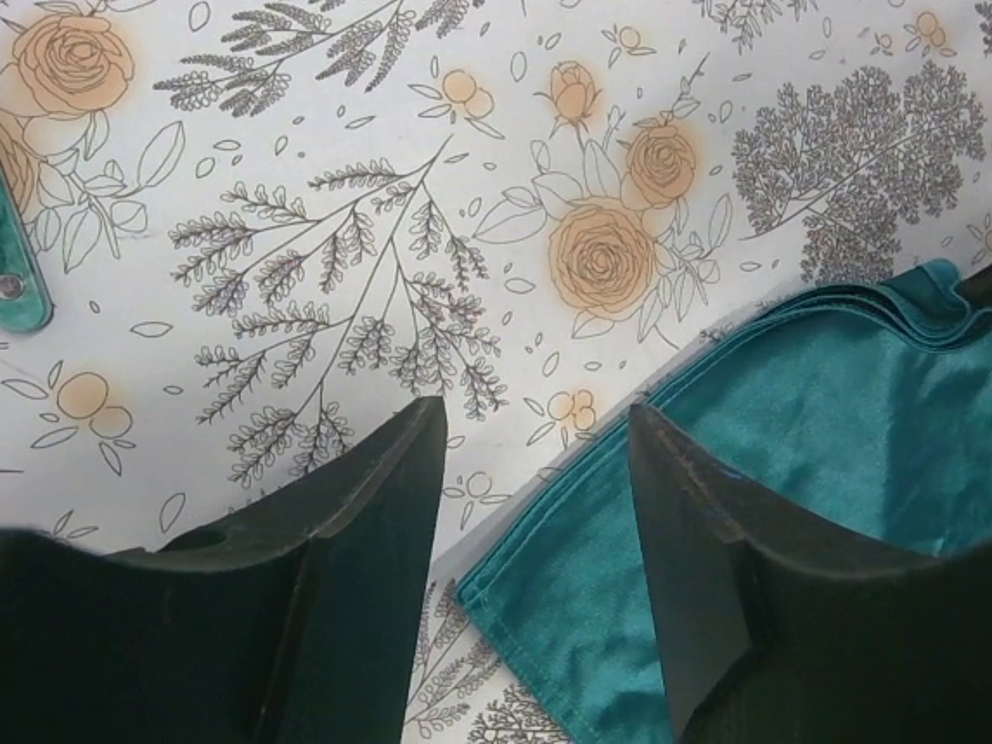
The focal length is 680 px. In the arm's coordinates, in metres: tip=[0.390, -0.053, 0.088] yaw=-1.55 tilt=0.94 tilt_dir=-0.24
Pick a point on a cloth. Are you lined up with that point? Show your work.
Cloth: pixel (655, 125)
Where the gripper would land if lowered straight down: (463, 395)
Offset right in the image ≈ 0.067 m
Offset up in the image ≈ 0.093 m
Image right, in the arm's axes = (cos(yaw), sin(yaw)) = (cos(-1.55), sin(-1.55)) = (0.021, -1.000)
Image up, in the arm's axes = (-sin(yaw), cos(yaw)) = (1.000, 0.021)
Move = offset right * image right + offset up * image up = 0.067 * (0.021, -1.000) + 0.093 * (1.000, 0.021) = (0.094, -0.065) m
Target = tip + move = (0.390, -0.053) + (0.094, -0.065) = (0.484, -0.118) m
Length of the move = sqrt(0.094^2 + (-0.065)^2) = 0.114 m
Lined up (within 0.02 m)? 0.114 >= 0.02, so no
